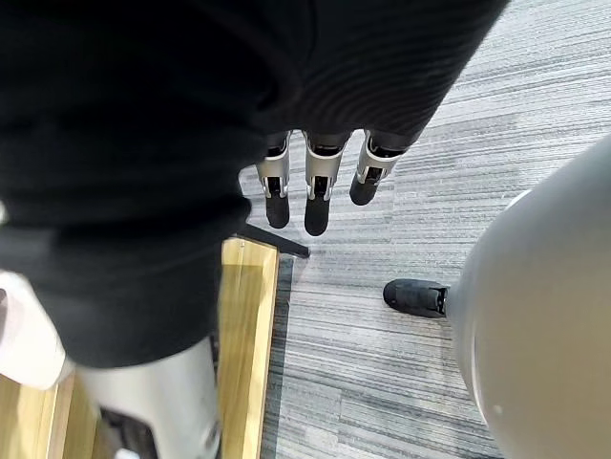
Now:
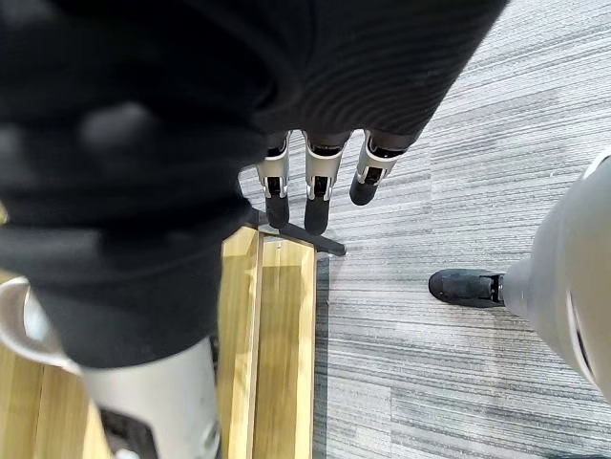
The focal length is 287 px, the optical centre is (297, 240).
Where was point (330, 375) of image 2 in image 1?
[286, 375]
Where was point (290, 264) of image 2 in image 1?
[252, 264]
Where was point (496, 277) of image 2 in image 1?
[443, 290]
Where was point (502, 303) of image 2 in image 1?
[445, 315]
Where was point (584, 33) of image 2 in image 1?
[546, 63]
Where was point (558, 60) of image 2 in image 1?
[519, 86]
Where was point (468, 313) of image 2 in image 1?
[417, 321]
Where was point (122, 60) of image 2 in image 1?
on the gripper
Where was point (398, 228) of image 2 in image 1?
[360, 235]
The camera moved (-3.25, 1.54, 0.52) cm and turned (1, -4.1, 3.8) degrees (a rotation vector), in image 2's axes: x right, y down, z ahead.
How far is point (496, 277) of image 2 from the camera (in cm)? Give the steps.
Same point in image 1: (443, 290)
Lens distortion: small
Without the rotation = (443, 290) rotated by (-1, 4.1, -3.8) degrees = (474, 286)
Shift in x = 474 − 496 = -22 px
Pixels from centre = 474 − 297 = 177 px
Depth = (focal length × move right − pixels from centre × move ahead) / shift = (287 × (-3.25) − 177 × 0.52) / (-22) = (-932.75 − 92.04) / (-22) = -1024.79 / (-22) = 46.6 cm
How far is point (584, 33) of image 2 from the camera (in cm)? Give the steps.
Same point in image 1: (546, 63)
Lens distortion: too large to triangulate
Depth by eye ≈ 48.3 cm
